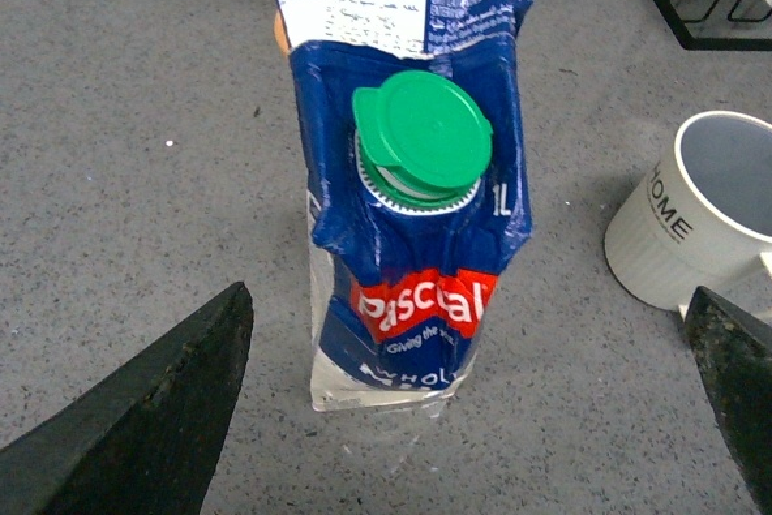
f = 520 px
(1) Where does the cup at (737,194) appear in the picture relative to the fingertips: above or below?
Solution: above
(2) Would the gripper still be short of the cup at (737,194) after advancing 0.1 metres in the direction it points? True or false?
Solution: true
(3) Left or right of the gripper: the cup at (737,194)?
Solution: right
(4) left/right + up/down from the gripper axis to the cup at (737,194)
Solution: 0.181 metres right, 0.079 metres down
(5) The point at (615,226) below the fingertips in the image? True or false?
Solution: false
